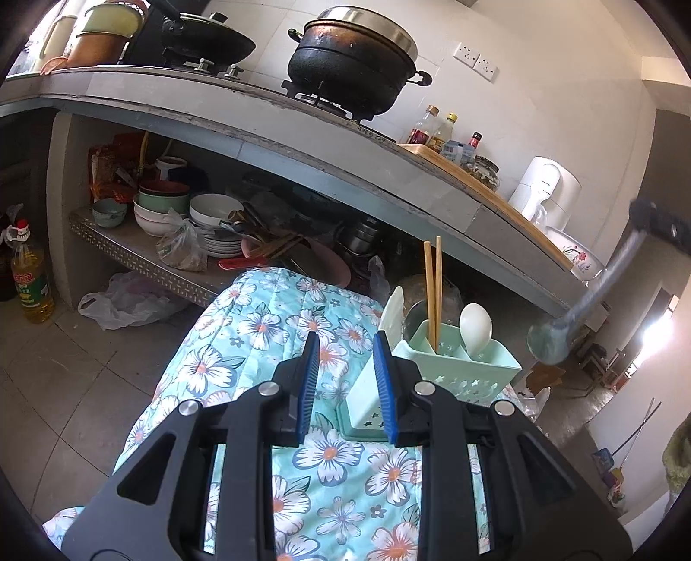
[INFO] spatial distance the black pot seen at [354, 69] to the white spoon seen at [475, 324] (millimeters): 494
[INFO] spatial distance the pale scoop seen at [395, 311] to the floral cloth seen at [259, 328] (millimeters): 189
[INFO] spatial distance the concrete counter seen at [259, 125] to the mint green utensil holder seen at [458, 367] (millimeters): 380
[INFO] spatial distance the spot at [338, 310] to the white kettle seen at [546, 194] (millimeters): 720
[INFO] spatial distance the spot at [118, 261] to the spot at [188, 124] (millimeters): 435
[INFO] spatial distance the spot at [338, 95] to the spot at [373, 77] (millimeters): 83
